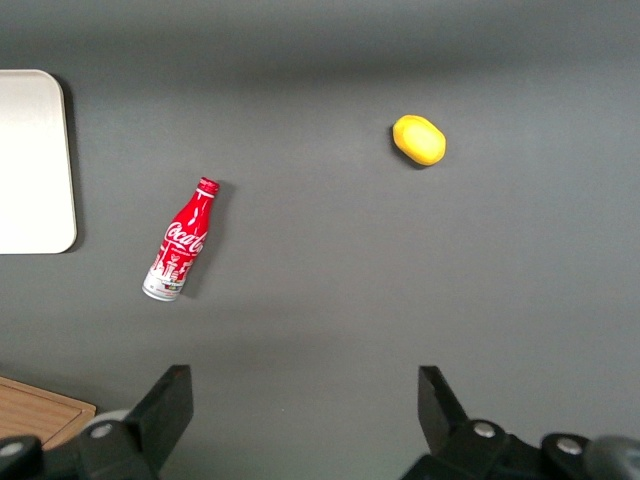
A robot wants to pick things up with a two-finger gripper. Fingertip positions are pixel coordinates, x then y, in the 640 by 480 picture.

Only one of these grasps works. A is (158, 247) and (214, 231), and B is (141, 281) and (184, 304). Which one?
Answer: A

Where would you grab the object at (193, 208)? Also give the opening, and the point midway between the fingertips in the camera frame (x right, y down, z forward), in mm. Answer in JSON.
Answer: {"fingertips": [[165, 228], [209, 250]], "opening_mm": 72, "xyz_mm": [-202, -2, 566]}

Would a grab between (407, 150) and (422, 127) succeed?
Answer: No

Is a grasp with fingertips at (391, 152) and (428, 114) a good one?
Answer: Yes

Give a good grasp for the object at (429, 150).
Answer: [[401, 161], [433, 120]]

